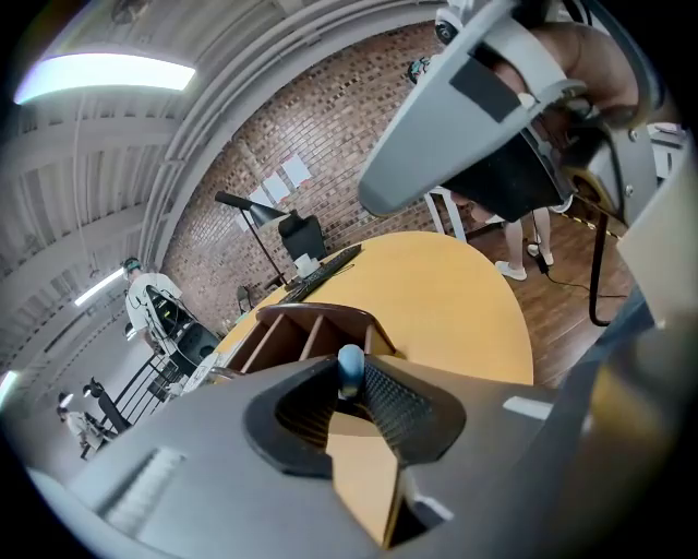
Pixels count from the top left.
3D distance between the surface at 237,222 and the surface at 378,265: 2.27 m
the surface at 263,302 depth estimate: 0.79 m
the surface at 211,235 observed depth: 2.06 m
the surface at 237,222 depth value: 1.90 m
the surface at 211,235–the surface at 314,188 distance: 1.84 m
nearest to cam (the surface at 314,188|the surface at 467,365): the surface at 467,365
